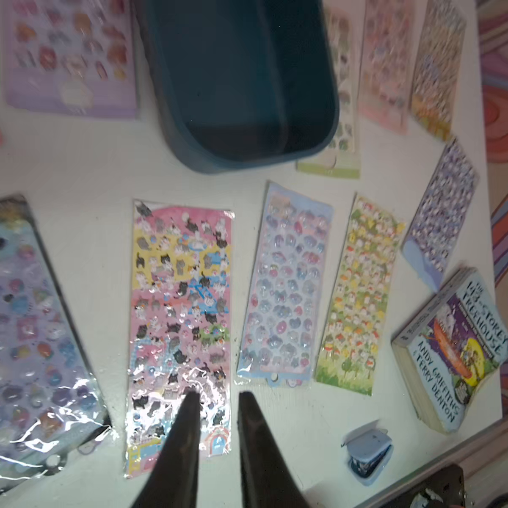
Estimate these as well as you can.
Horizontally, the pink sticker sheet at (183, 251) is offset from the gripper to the left.
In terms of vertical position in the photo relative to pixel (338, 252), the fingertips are further down.
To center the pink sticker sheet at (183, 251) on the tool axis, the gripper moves 1.2 inches to the left and 1.3 inches down.
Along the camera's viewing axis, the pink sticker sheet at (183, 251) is 10.4 inches out.
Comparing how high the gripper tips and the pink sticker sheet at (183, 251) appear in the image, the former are lower.
